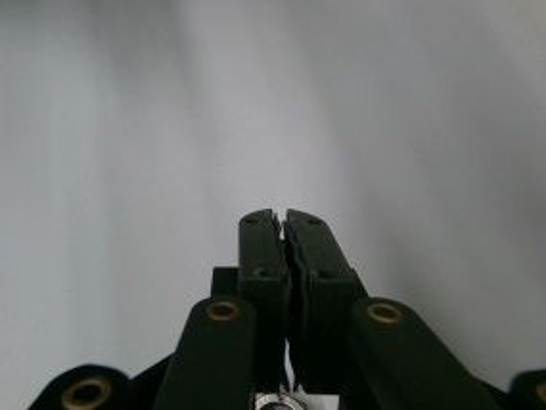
The distance from the camera to the point at x=361, y=198 is 16.9 cm.
When the point at x=29, y=179 and the point at x=468, y=313 are compared by camera distance, the farther is the point at x=29, y=179.
The picture puts the point at x=330, y=177 at a depth of 17.5 cm.
Measured point to point, the point at x=468, y=313 and the point at x=361, y=198 are 5.5 cm apart.
From the viewpoint of this photo, the point at x=483, y=234 is 15.6 cm away.
The point at x=311, y=372 lies at roughly 7.8 cm from the camera.
